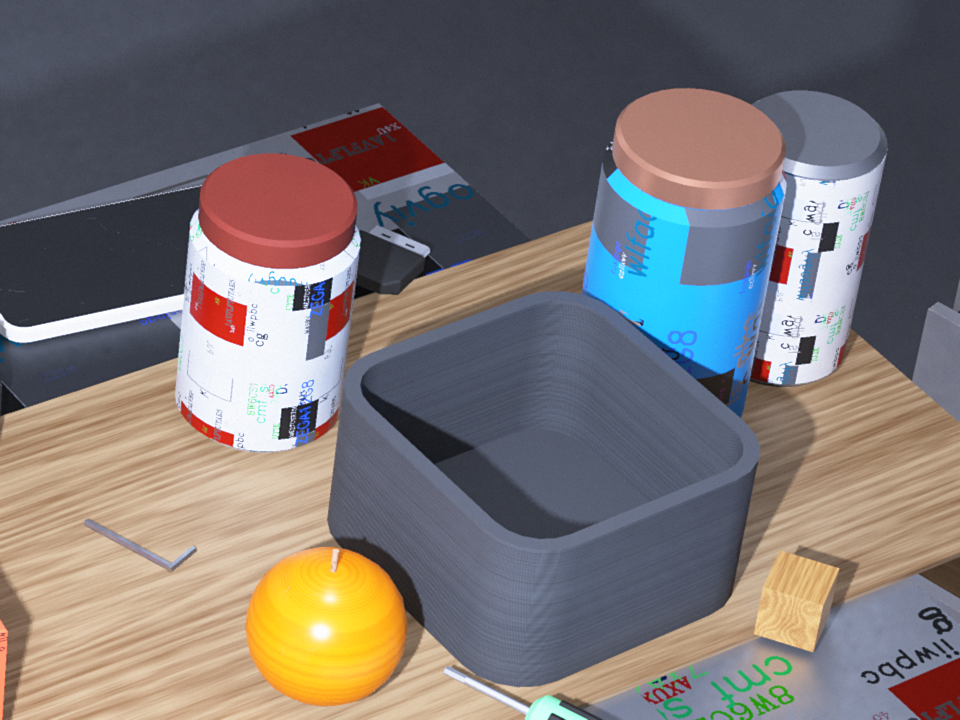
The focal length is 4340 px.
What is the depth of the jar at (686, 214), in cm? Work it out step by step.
Real size ~ 11.2 cm
Opposite edges: (661, 348), (710, 91)
Size in pixels = sqrt((710 - 661)**2 + (348 - 91)**2) = 262 px
Depth = focal length * real size / size in pixels = 4340 * 11.2 / 262 = 185.5 cm
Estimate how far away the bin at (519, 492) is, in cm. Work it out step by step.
Real size ~ 16.3 cm
Opposite edges: (367, 558), (724, 404)
Size in pixels = sqrt((724 - 367)**2 + (558 - 404)**2) = 389 px
Depth = focal length * real size / size in pixels = 4340 * 16.3 / 389 = 181.9 cm
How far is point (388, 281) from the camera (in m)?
1.968
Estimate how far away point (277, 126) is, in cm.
343.2
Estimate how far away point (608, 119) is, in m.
3.493
